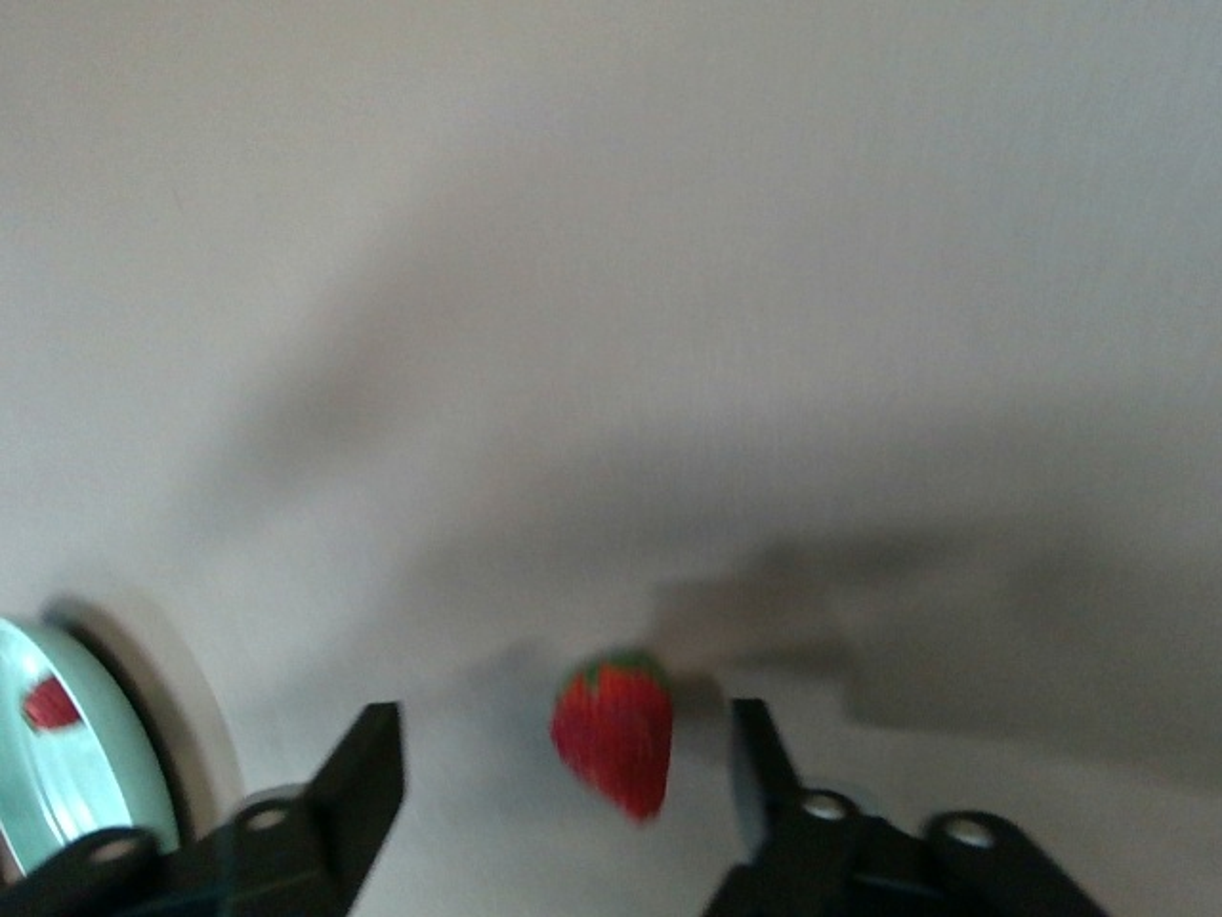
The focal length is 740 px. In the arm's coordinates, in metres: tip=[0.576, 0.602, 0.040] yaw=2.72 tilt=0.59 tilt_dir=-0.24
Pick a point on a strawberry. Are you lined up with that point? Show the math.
Strawberry: pixel (613, 736)
Spot straight below the gripper: (628, 680)
Error right in the picture ≈ 0.000 m
Error up in the picture ≈ -0.011 m
Picture right, in the arm's axes = (cos(yaw), sin(yaw)) = (cos(2.72), sin(2.72)) = (-0.912, 0.409)
Picture up, in the arm's axes = (-sin(yaw), cos(yaw)) = (-0.409, -0.912)
Move = error right × picture right + error up × picture up = 0.000 × (-0.912, 0.409) + (-0.011) × (-0.409, -0.912) = (0.004, 0.010) m
New position = tip + move = (0.576, 0.602) + (0.004, 0.010) = (0.580, 0.612) m
Length of the move = √(0.004² + 0.010²) = 0.011 m
Lined up (within 0.02 m)? 0.011 < 0.02, so yes
